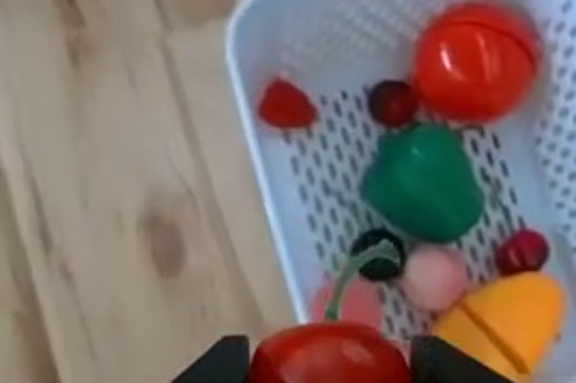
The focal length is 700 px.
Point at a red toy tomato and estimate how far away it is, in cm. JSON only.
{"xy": [476, 63], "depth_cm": 30.2}
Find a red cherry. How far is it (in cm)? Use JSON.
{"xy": [523, 252], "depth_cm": 32.2}
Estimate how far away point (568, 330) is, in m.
0.334
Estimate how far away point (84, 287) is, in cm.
33.4
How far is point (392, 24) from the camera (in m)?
0.318
